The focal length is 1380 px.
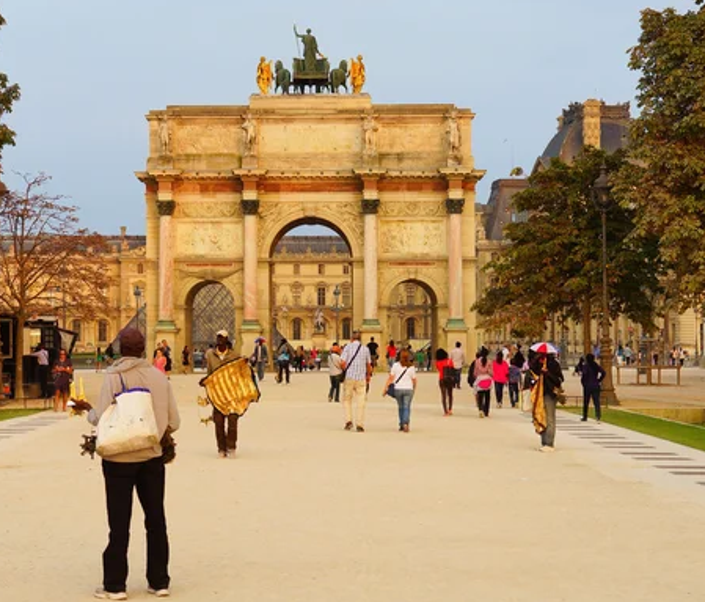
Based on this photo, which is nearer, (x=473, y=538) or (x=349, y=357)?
(x=473, y=538)

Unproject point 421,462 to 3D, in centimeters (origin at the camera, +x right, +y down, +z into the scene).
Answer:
(96, 224, 1930)

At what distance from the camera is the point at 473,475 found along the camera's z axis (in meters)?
17.5

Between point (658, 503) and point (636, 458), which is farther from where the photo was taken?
point (636, 458)

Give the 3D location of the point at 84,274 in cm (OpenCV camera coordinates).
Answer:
(-1080, -107, 5538)

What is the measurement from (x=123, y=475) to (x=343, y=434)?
1580 cm

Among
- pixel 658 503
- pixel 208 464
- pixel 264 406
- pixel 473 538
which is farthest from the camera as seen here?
pixel 264 406

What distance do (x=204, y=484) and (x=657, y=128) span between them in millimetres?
23843

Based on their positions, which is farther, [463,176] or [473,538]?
[463,176]

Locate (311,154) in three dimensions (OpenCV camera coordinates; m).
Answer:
(-2.02, -7.21, 68.20)

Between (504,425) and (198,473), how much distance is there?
12.1m

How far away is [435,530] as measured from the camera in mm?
12451

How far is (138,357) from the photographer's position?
962cm

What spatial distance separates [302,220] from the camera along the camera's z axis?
69820 mm

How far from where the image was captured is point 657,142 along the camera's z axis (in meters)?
37.3

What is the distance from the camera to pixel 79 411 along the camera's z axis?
11001mm

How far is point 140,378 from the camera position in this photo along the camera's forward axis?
951 centimetres

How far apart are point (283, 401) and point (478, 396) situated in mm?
8863

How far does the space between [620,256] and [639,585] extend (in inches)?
1265

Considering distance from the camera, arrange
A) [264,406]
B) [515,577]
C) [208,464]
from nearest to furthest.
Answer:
1. [515,577]
2. [208,464]
3. [264,406]

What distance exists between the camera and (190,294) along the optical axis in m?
69.2

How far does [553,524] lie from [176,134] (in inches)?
2237

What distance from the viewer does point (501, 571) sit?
10319mm
